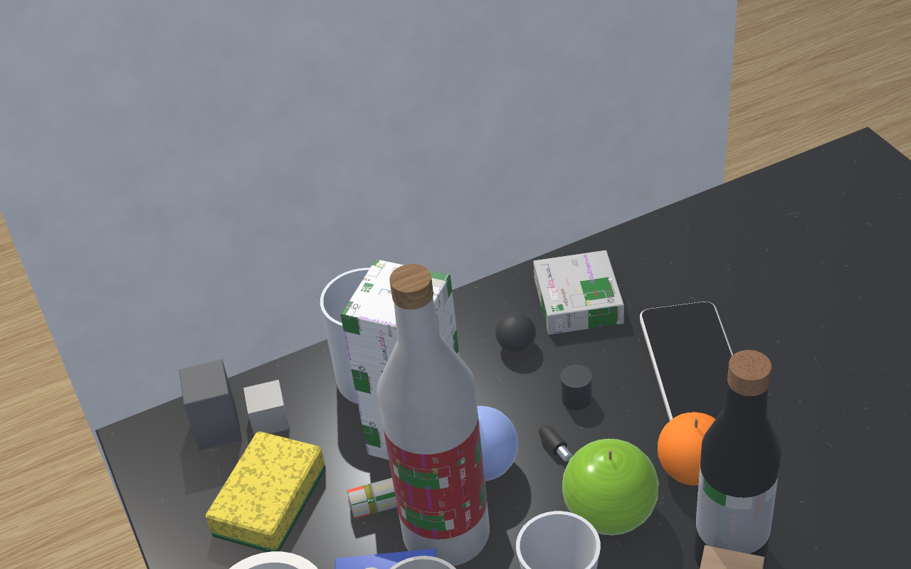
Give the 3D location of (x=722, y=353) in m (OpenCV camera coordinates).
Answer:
(0.256, 0.066, 1.261)

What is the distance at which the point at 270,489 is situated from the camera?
1.16 meters

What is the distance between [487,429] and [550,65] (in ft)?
2.04

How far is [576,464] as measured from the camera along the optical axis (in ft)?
3.63

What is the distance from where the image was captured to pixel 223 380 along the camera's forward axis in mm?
1208

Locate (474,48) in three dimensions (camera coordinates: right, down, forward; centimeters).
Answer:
(2.2, -27.7, 154.6)

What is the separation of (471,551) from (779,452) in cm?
27.7

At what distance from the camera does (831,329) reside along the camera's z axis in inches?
50.54

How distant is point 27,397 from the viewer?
2.25 metres

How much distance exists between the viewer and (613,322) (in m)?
1.31

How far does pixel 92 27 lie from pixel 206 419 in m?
0.42

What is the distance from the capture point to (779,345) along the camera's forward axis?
4.180ft

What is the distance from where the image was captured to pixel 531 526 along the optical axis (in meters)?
1.04

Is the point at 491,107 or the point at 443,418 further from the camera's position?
the point at 491,107

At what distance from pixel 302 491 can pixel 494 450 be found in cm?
17.5

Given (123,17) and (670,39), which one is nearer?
(123,17)
